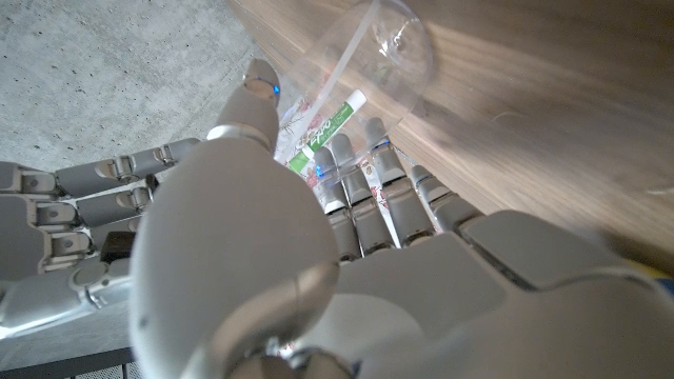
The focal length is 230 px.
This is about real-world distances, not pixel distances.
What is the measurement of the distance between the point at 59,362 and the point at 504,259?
5.719 ft

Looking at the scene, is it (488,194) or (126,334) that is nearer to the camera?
(488,194)

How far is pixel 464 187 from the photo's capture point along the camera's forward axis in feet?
0.73

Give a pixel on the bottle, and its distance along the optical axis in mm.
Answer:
[362, 58], 119 mm

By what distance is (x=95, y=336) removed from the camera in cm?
109.8

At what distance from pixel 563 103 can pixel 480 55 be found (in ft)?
0.12

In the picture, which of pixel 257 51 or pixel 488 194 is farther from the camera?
pixel 257 51

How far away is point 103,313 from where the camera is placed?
1.05 m

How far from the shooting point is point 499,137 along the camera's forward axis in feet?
0.43

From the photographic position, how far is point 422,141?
0.23 meters

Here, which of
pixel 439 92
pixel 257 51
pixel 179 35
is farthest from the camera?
pixel 257 51

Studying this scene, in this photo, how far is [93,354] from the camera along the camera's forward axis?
3.786 ft

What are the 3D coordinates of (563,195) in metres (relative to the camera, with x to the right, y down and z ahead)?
(0.122, 0.000, 0.124)

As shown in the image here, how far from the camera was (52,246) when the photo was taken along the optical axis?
5.98 inches

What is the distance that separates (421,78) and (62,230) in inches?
9.82

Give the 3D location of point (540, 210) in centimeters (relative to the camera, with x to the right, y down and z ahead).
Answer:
(13.5, 0.8, 15.1)

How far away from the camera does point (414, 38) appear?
115 mm

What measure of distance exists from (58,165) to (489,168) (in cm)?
98.5
